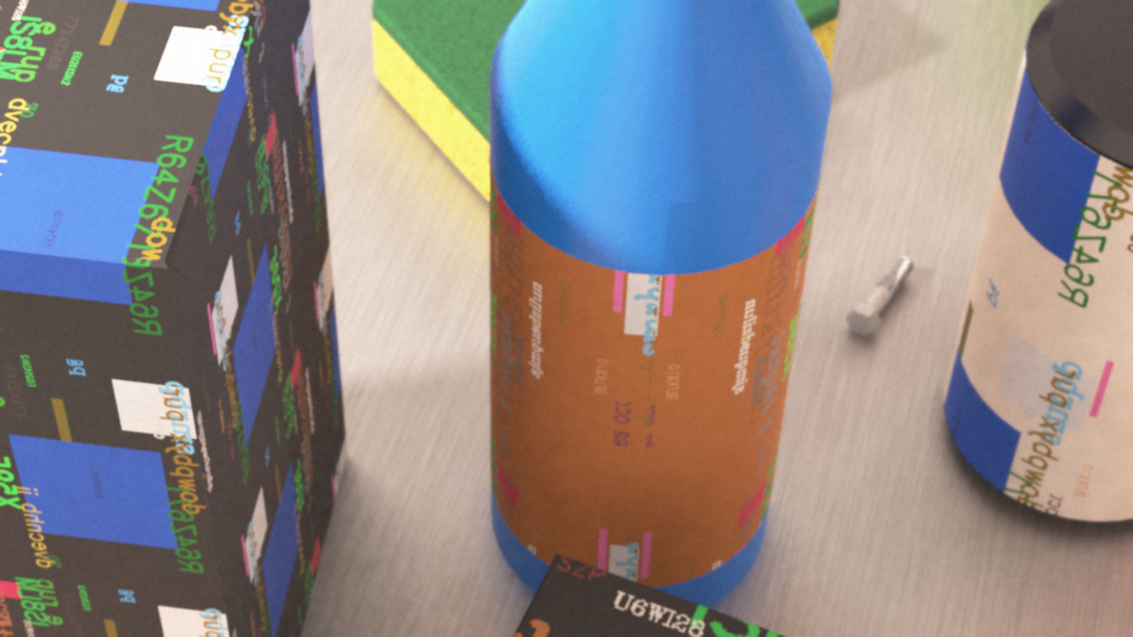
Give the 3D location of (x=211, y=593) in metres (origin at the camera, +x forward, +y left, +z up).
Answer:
(0.411, 0.066, -0.051)

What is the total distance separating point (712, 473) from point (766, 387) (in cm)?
2.3

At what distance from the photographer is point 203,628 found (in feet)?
1.381

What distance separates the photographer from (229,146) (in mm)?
376

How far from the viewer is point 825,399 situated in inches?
21.68

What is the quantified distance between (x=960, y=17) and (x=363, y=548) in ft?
0.831

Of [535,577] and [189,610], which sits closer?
[189,610]

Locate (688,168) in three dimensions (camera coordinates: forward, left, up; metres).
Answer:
(0.399, -0.022, 0.027)

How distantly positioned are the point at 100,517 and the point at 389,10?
0.786 feet

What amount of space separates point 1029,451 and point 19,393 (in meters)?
0.244

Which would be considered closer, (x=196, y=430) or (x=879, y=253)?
(x=196, y=430)

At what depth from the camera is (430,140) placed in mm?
609

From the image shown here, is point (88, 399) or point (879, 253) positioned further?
point (879, 253)

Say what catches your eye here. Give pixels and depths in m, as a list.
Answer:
- bolt (879, 297): 0.565 m

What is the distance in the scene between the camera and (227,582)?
1.359 ft

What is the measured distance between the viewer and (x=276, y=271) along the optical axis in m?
0.427

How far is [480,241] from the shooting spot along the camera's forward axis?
58.4 cm

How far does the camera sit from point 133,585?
413 millimetres
